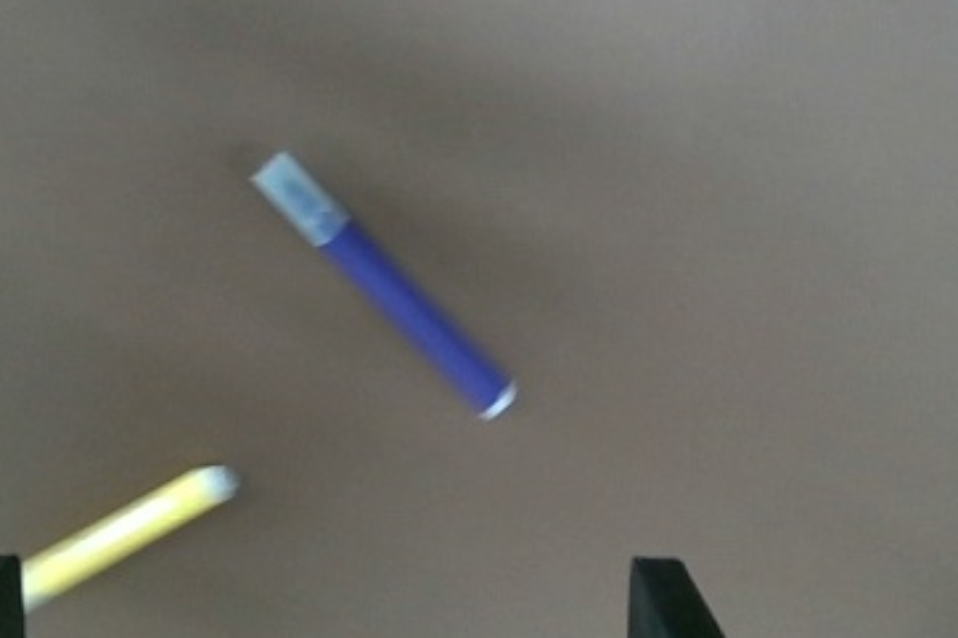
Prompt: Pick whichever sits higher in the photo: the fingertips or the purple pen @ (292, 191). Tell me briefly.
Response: In the photo, the purple pen @ (292, 191) appears higher than the fingertips.

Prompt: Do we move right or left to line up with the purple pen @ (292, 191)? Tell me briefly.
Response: Left.

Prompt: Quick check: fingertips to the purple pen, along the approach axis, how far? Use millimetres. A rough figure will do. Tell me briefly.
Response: Around 227 mm to go.

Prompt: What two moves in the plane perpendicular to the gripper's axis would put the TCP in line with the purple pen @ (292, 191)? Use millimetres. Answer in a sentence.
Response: The gripper should go 28 mm to the left and 42 mm up.

